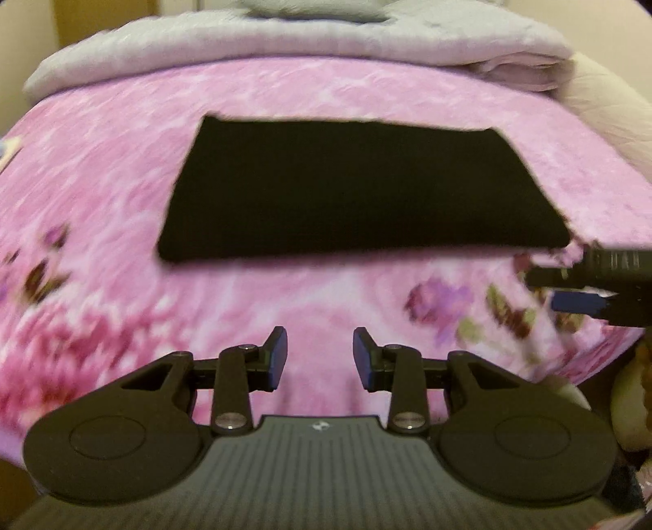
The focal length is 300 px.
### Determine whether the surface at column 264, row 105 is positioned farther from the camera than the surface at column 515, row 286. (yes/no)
Yes.

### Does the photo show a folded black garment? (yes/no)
Yes.

